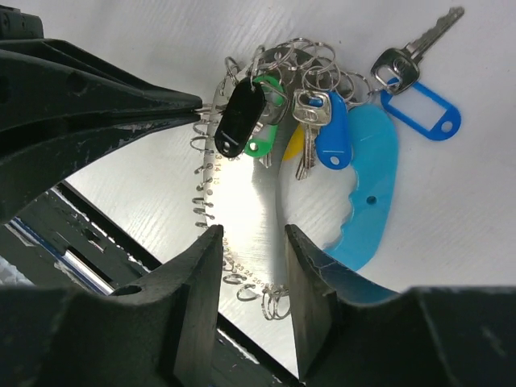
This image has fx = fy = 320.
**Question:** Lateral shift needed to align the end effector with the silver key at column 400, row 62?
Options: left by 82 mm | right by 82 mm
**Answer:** right by 82 mm

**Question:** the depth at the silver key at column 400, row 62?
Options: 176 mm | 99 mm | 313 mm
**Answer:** 176 mm

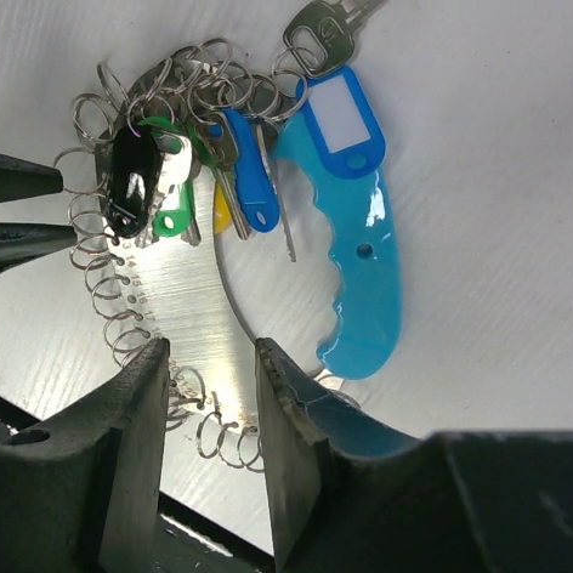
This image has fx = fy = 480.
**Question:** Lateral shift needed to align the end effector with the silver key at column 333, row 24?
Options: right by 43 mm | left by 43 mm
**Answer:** right by 43 mm

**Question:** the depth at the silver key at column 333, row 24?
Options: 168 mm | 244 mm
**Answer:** 168 mm

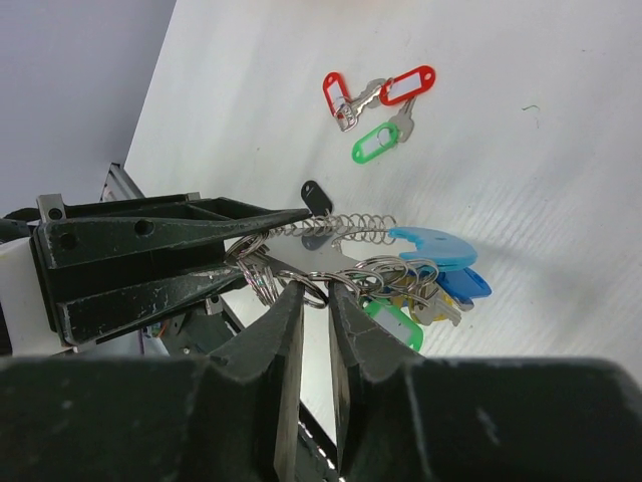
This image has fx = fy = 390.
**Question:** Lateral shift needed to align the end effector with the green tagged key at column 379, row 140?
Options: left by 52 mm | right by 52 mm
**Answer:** right by 52 mm

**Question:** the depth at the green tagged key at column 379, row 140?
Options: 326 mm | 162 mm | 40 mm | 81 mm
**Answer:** 326 mm

